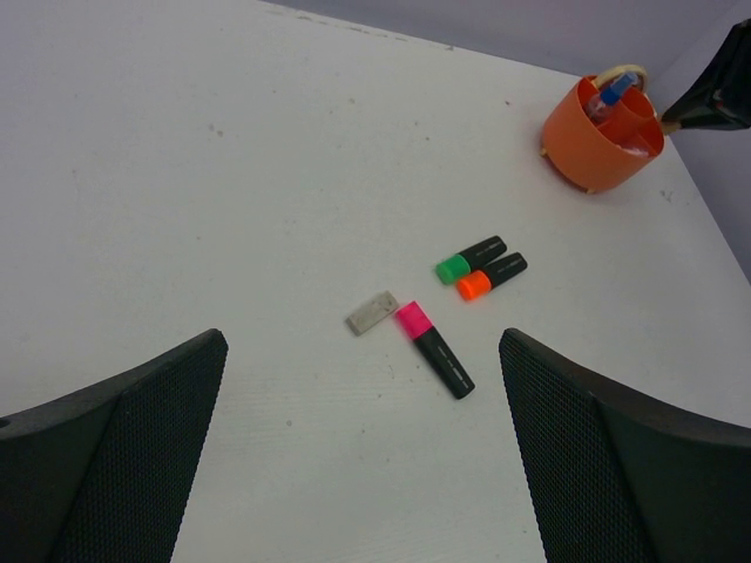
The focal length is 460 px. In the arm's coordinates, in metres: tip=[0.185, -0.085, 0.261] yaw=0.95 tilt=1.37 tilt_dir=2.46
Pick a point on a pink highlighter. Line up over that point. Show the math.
Pink highlighter: at (432, 348)
Spot straight below the gripper: (262, 469)
Error right in the picture ≈ 0.146 m
Error up in the picture ≈ 0.116 m
Picture right, in the arm's axes = (cos(yaw), sin(yaw)) = (cos(0.95), sin(0.95)) = (0.582, 0.813)
Picture up, in the arm's axes = (-sin(yaw), cos(yaw)) = (-0.813, 0.582)
Move = error right × picture right + error up × picture up = 0.146 × (0.582, 0.813) + 0.116 × (-0.813, 0.582) = (-0.009, 0.186) m
Target = tip + move = (0.185, -0.085) + (-0.009, 0.186) = (0.176, 0.101) m
Distance to move = √((-0.009)² + 0.186²) = 0.186 m
Lined up before moving (within 0.02 m)? 0.186 ≥ 0.02, so no
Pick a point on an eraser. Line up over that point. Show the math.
Eraser: at (373, 313)
Spot straight below the gripper: (262, 469)
Error right in the picture ≈ 0.086 m
Error up in the picture ≈ 0.145 m
Picture right, in the arm's axes = (cos(yaw), sin(yaw)) = (cos(0.95), sin(0.95)) = (0.582, 0.813)
Picture up, in the arm's axes = (-sin(yaw), cos(yaw)) = (-0.813, 0.582)
Move = error right × picture right + error up × picture up = 0.086 × (0.582, 0.813) + 0.145 × (-0.813, 0.582) = (-0.068, 0.154) m
Target = tip + move = (0.185, -0.085) + (-0.068, 0.154) = (0.117, 0.069) m
Distance to move = √((-0.068)² + 0.154²) = 0.168 m
Lined up before moving (within 0.02 m)? 0.168 ≥ 0.02, so no
